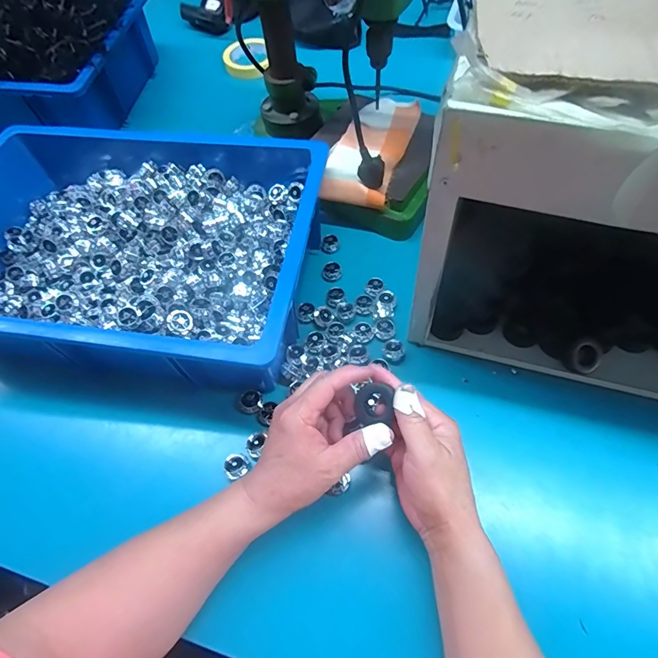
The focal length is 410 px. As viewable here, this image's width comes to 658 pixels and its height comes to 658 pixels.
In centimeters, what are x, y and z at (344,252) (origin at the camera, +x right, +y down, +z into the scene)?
(2.1, -10.2, 55.3)

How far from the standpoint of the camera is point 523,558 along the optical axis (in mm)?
369

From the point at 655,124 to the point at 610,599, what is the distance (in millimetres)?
362

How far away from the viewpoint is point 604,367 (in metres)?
0.437

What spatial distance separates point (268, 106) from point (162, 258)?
0.303 meters

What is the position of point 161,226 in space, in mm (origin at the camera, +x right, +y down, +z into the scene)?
(-199, -123, 494)

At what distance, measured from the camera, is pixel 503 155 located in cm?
25.9

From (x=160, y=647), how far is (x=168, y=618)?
2.8 cm

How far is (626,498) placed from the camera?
385 mm

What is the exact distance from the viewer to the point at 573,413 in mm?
426

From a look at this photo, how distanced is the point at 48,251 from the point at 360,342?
41.7cm

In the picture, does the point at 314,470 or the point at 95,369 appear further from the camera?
the point at 95,369

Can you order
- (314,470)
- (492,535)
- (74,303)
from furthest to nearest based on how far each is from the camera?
(74,303)
(492,535)
(314,470)

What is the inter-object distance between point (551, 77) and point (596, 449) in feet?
1.118

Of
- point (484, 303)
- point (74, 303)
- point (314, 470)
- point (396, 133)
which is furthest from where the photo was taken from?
point (396, 133)

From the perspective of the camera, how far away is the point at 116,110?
70.6 cm

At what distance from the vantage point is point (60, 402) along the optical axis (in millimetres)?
534

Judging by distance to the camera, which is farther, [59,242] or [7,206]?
[7,206]

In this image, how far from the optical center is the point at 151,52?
79.3 cm

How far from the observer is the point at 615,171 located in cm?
24.4

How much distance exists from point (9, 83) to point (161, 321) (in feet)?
1.687

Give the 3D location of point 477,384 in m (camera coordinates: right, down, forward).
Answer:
(0.160, 0.060, 0.447)

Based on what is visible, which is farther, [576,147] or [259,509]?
[259,509]
